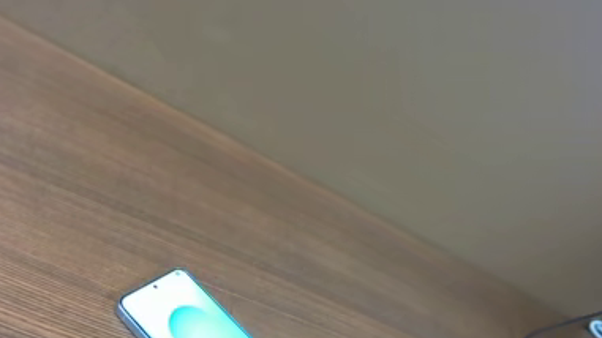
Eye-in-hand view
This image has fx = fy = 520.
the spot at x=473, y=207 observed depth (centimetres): 72.2
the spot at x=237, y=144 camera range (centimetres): 62.1
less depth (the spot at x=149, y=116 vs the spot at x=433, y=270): spot at x=149, y=116
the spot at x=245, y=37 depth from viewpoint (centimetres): 57.1
